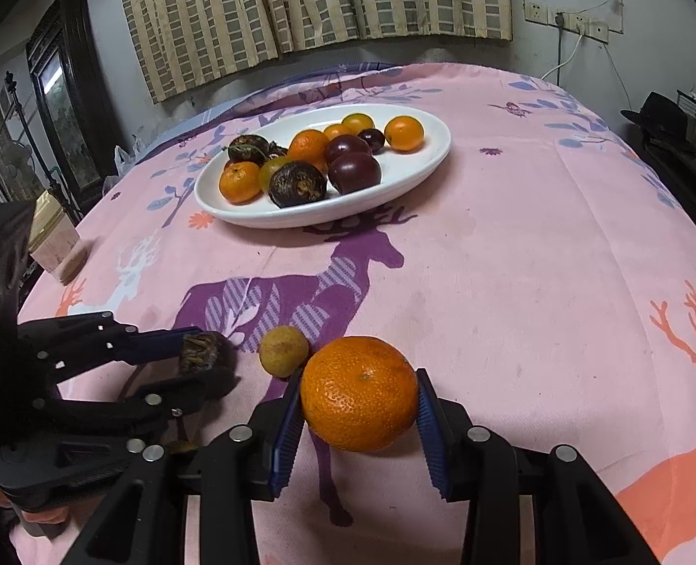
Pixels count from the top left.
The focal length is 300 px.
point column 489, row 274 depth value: 16.7 cm
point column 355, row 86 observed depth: 50.5 cm
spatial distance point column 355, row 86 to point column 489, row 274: 51.3 cm
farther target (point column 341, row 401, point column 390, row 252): point column 390, row 252
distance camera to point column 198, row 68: 89.3 cm
